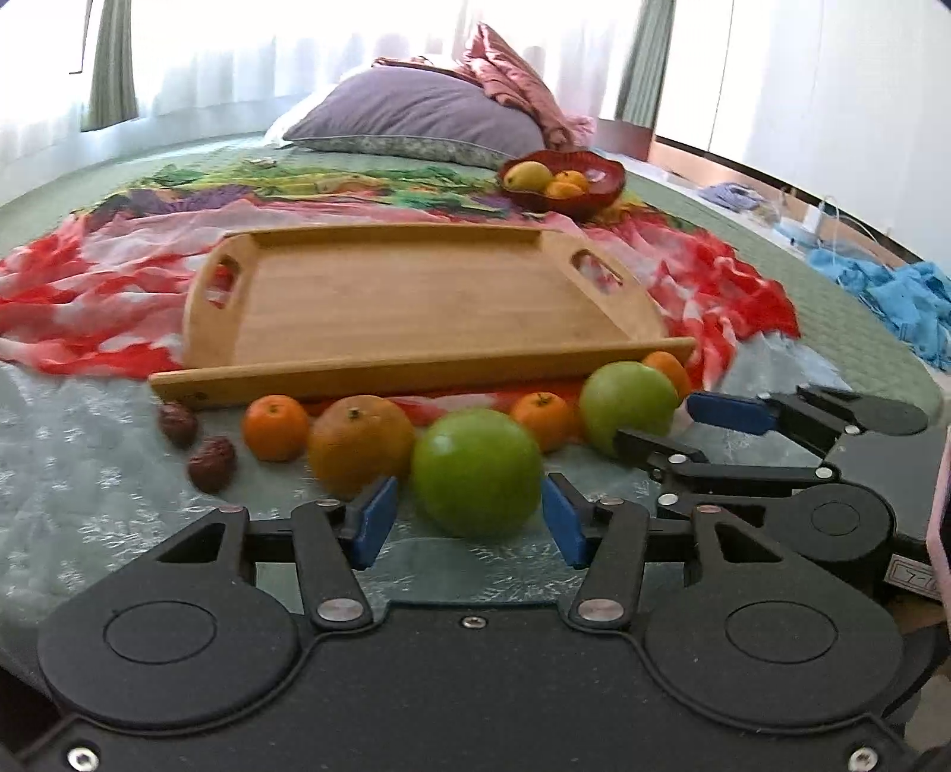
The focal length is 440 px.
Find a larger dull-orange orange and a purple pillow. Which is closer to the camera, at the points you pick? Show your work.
Larger dull-orange orange: pixel (359, 443), depth ~ 18.2 cm
Purple pillow: pixel (415, 113), depth ~ 92.5 cm
Comparison: 18.2 < 92.5
Closer: larger dull-orange orange
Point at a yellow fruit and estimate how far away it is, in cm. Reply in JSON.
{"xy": [529, 177], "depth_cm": 64.7}
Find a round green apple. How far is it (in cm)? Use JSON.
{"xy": [475, 472], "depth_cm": 17.0}
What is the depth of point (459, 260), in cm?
41.8
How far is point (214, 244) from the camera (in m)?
0.410
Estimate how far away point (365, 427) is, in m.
0.186
